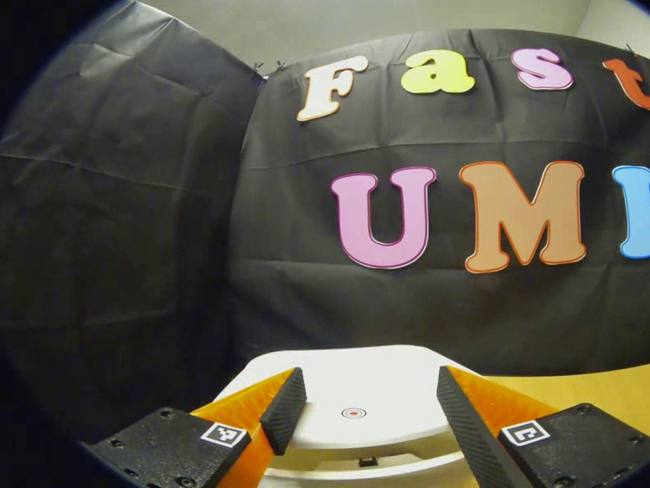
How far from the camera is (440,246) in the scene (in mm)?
588

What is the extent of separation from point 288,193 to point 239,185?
0.213 metres

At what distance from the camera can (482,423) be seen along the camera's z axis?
6.4 centimetres

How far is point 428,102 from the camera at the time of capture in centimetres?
60.6

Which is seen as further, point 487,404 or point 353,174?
point 353,174

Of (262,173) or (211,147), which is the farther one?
(262,173)

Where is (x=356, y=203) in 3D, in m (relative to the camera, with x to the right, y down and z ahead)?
(0.083, -0.124, 0.701)

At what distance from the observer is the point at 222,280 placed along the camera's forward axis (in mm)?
867

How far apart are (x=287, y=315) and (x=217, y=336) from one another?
269 millimetres

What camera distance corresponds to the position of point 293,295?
828mm

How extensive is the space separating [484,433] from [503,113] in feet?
2.480

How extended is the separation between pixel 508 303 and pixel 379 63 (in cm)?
93.1

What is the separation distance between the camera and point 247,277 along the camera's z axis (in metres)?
0.920

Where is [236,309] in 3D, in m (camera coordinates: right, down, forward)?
(-0.342, 0.276, 0.941)

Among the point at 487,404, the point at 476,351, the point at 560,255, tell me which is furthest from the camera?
the point at 476,351

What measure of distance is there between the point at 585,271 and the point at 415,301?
1.484 feet

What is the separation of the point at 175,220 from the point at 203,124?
1.160 ft

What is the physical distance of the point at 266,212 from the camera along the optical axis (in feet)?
2.862

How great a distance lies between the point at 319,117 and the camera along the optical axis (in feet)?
2.618

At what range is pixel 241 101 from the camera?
863 millimetres

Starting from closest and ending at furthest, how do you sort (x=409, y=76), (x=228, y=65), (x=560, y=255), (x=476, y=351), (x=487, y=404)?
1. (x=487, y=404)
2. (x=560, y=255)
3. (x=476, y=351)
4. (x=409, y=76)
5. (x=228, y=65)

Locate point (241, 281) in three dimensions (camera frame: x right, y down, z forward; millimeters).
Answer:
(-309, 152, 934)
